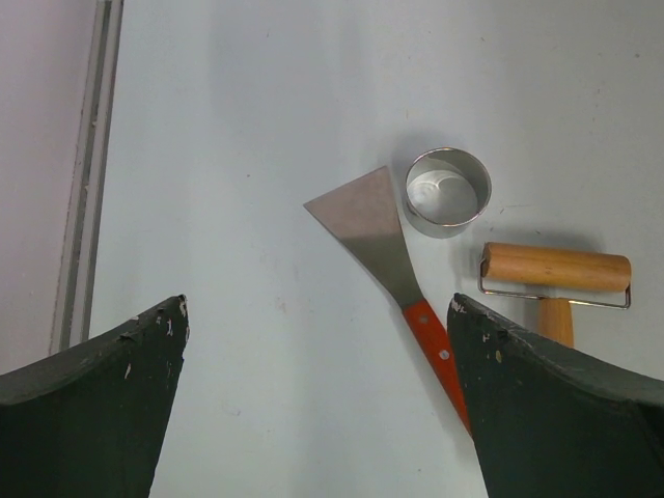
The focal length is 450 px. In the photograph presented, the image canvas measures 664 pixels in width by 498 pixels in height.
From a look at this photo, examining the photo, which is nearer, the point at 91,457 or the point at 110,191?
the point at 91,457

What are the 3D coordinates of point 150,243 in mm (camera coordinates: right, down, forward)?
(-165, -5, 401)

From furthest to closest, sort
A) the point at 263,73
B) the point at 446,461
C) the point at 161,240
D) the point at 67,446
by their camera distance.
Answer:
the point at 263,73 → the point at 161,240 → the point at 446,461 → the point at 67,446

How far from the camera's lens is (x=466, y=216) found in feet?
1.276

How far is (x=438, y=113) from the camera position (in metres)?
0.423

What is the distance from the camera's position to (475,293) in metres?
0.370

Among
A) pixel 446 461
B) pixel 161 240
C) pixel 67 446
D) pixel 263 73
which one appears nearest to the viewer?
pixel 67 446

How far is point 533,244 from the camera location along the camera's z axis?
0.379m

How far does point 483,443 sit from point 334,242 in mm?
281

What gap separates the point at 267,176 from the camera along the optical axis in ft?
1.357

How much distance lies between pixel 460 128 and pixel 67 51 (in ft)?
1.389

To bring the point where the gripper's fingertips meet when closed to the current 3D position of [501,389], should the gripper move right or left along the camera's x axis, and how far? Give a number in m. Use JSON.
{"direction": "right", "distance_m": 0.045}

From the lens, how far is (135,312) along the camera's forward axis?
15.06 inches

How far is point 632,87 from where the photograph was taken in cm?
41.8

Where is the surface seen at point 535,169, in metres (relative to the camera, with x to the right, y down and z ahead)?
(0.181, -0.070, 0.399)

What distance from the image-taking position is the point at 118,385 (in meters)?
0.097

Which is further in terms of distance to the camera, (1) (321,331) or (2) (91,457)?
(1) (321,331)

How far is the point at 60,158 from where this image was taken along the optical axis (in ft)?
1.492

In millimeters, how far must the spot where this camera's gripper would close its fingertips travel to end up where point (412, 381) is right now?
229

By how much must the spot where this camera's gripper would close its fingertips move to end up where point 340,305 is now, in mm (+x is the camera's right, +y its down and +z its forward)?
(13, 28, 224)

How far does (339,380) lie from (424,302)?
0.092m

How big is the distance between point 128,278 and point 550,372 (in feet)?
1.248

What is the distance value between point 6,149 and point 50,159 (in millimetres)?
56

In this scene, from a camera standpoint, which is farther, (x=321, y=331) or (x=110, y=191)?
(x=110, y=191)

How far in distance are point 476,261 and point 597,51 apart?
248 mm

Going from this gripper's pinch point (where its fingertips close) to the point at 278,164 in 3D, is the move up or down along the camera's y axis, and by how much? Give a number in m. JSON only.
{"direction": "up", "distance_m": 0.098}

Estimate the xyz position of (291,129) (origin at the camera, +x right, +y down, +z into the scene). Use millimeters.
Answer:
(-39, -115, 428)
